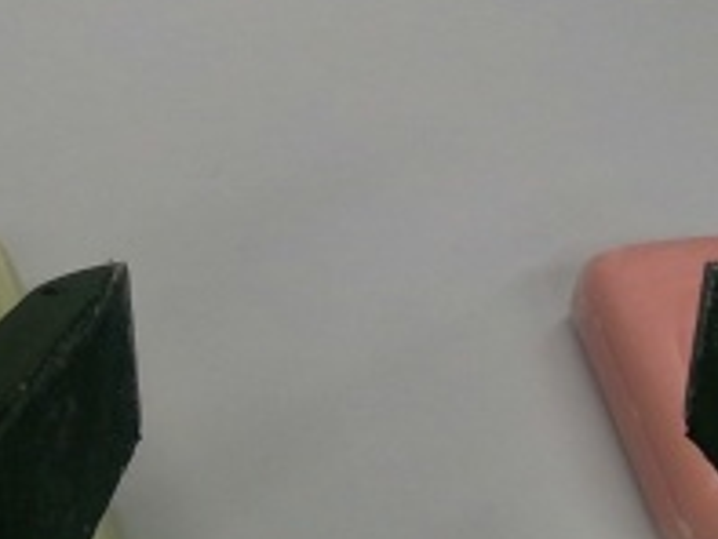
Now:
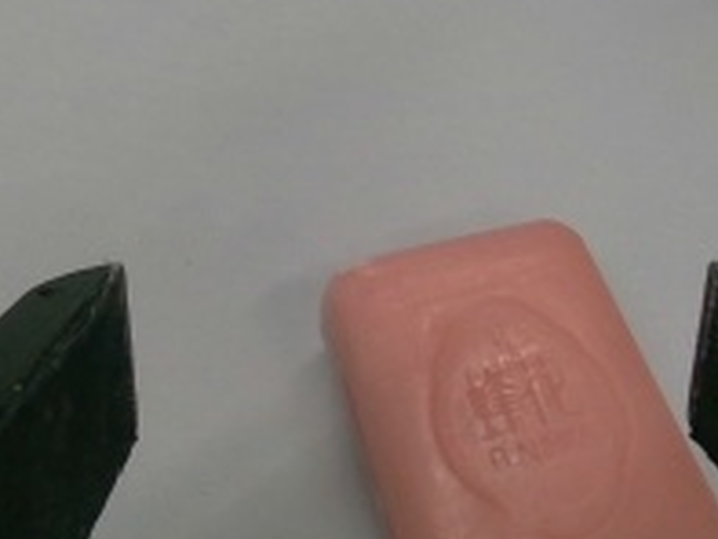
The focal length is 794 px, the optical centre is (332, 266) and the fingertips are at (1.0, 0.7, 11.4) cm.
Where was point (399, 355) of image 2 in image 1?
[653, 307]
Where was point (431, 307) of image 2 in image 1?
[671, 280]
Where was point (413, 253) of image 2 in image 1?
[654, 244]
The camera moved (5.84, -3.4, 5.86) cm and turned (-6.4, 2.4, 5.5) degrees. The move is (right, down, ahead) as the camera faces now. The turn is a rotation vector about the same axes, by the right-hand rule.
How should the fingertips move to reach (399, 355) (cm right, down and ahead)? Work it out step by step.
Match in image 1: (653, 307)
Lens distortion: small
Corrected for the turn = (653, 307) rotated by (6.4, -2.4, -5.5) degrees = (614, 189)
Parallax in x = 614 − 399 = 215 px
Pixels from centre = 614 − 332 = 282 px
Depth = (focal length × move right − pixels from centre × move ahead) ÷ parallax = (794 × 5.84 − 282 × 5.86) ÷ 215 = (4636.96 − 1652.52) ÷ 215 = 2984.44 ÷ 215 = 13.9 cm
Right of the camera = (x − centre x) × depth ÷ focal length = (399 − 332) × 13.9 ÷ 794 = 1.2 cm
Down from the camera = (y − centre y) × depth ÷ focal length = (355 − 266) × 13.9 ÷ 794 = 1.6 cm
From the fingertips = (right, down, depth) − fingertips = (1.2, 1.6, 13.9) − (1.0, 0.7, 11.4) = (0.2, 0.9, 2.5) cm
If I closed now, would that point be between the fingertips? no
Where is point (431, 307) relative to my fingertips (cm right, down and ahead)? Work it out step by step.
Match in image 1: (671, 280)
Lens distortion: small
Corrected for the turn = (671, 280) rotated by (6.4, -2.4, -5.5) degrees = (630, 161)
Parallax in x = 630 − 431 = 199 px
Pixels from centre = 630 − 332 = 298 px
Depth = (focal length × move right − pixels from centre × move ahead) ÷ parallax = (794 × 5.84 − 298 × 5.86) ÷ 199 = (4636.96 − 1746.28) ÷ 199 = 2890.68 ÷ 199 = 14.5 cm
Right of the camera = (x − centre x) × depth ÷ focal length = (431 − 332) × 14.5 ÷ 794 = 1.8 cm
Down from the camera = (y − centre y) × depth ÷ focal length = (307 − 266) × 14.5 ÷ 794 = 0.7 cm
From the fingertips = (right, down, depth) − fingertips = (1.8, 0.7, 14.5) − (1.0, 0.7, 11.4) = (0.8, 0.0, 3.1) cm
If I closed now, would that point be between the fingertips? no
